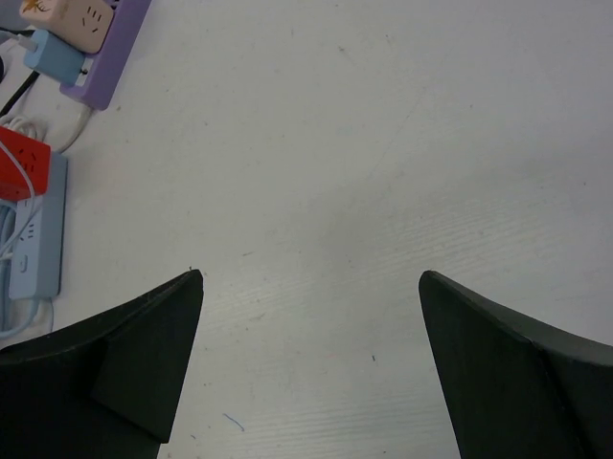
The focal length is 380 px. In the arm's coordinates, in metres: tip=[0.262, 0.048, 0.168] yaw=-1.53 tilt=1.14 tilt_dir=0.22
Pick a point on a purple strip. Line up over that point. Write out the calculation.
Purple strip: pixel (108, 60)
Going straight down, the gripper lands at: (389, 301)
Gap right in the picture ~ -0.299 m
Gap up in the picture ~ 0.278 m
Picture right, in the arm's axes = (cos(yaw), sin(yaw)) = (cos(-1.53), sin(-1.53)) = (0.041, -0.999)
Picture up, in the arm's axes = (-sin(yaw), cos(yaw)) = (0.999, 0.041)
Move = gap right * picture right + gap up * picture up = -0.299 * (0.041, -0.999) + 0.278 * (0.999, 0.041) = (0.265, 0.310) m
Goal = tip + move = (0.262, 0.048) + (0.265, 0.310) = (0.527, 0.358) m
Length of the move = sqrt(0.265**2 + 0.310**2) = 0.408 m
Lined up already (within 0.02 m)? 0.408 >= 0.02, so no
